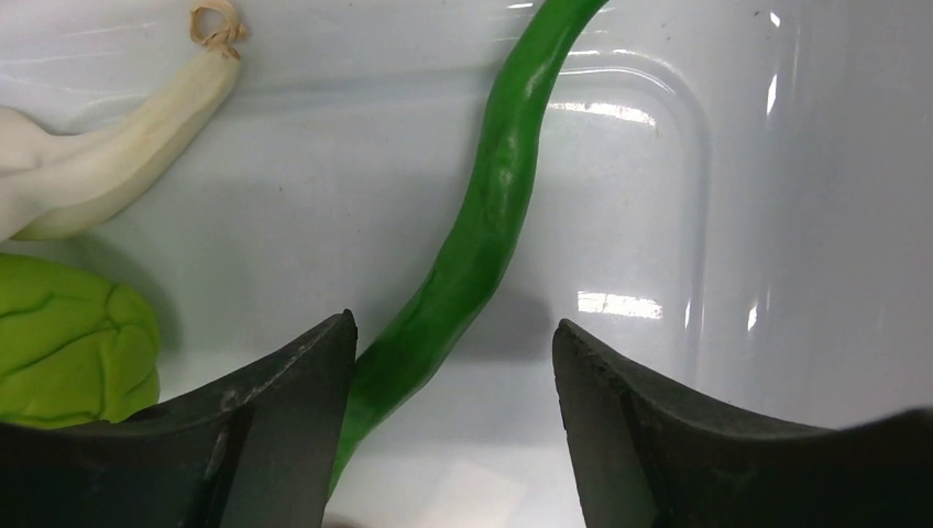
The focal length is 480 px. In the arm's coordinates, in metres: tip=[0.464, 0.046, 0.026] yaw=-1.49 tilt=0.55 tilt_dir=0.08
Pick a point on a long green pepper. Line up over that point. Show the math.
Long green pepper: at (483, 219)
Spot straight below the gripper: (451, 328)
Error right in the image ≈ 0.009 m
Error up in the image ≈ 0.037 m
Image right, in the arm's axes = (cos(yaw), sin(yaw)) = (cos(-1.49), sin(-1.49)) = (0.081, -0.997)
Image up, in the arm's axes = (-sin(yaw), cos(yaw)) = (0.997, 0.081)
Move = error right * image right + error up * image up = 0.009 * (0.081, -0.997) + 0.037 * (0.997, 0.081) = (0.038, -0.006) m
New position = tip + move = (0.464, 0.046) + (0.038, -0.006) = (0.502, 0.040) m
Length of the move = sqrt(0.038^2 + (-0.006)^2) = 0.038 m
Lined up before the move (within 0.02 m)? 0.038 >= 0.02, so no
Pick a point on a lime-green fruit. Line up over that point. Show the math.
Lime-green fruit: at (66, 340)
Spot straight below the gripper: (451, 328)
Error right in the image ≈ -0.092 m
Error up in the image ≈ 0.012 m (measured in the arm's xy plane; from this camera angle, the point appears below the landing spot)
Image right, in the arm's axes = (cos(yaw), sin(yaw)) = (cos(-1.49), sin(-1.49)) = (0.081, -0.997)
Image up, in the arm's axes = (-sin(yaw), cos(yaw)) = (0.997, 0.081)
Move = error right * image right + error up * image up = -0.092 * (0.081, -0.997) + 0.012 * (0.997, 0.081) = (0.005, 0.093) m
New position = tip + move = (0.464, 0.046) + (0.005, 0.093) = (0.469, 0.139) m
Length of the move = sqrt(0.005^2 + 0.093^2) = 0.093 m
Lined up before the move (within 0.02 m)? 0.093 >= 0.02, so no
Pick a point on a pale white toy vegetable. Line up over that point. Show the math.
Pale white toy vegetable: at (122, 132)
Spot straight below the gripper: (451, 328)
Error right in the image ≈ -0.088 m
Error up in the image ≈ 0.059 m
Image right, in the arm's axes = (cos(yaw), sin(yaw)) = (cos(-1.49), sin(-1.49)) = (0.081, -0.997)
Image up, in the arm's axes = (-sin(yaw), cos(yaw)) = (0.997, 0.081)
Move = error right * image right + error up * image up = -0.088 * (0.081, -0.997) + 0.059 * (0.997, 0.081) = (0.052, 0.093) m
New position = tip + move = (0.464, 0.046) + (0.052, 0.093) = (0.516, 0.139) m
Length of the move = sqrt(0.052^2 + 0.093^2) = 0.107 m
Lined up before the move (within 0.02 m)? 0.107 >= 0.02, so no
